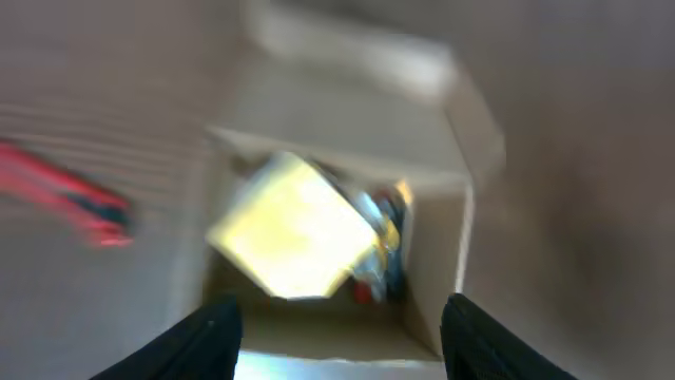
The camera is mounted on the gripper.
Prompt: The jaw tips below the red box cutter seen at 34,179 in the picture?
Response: Yes

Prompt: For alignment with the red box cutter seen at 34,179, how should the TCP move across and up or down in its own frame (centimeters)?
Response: Left by 25.6 cm / down by 4.4 cm

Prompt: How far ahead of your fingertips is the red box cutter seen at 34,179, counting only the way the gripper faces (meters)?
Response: 0.187 m

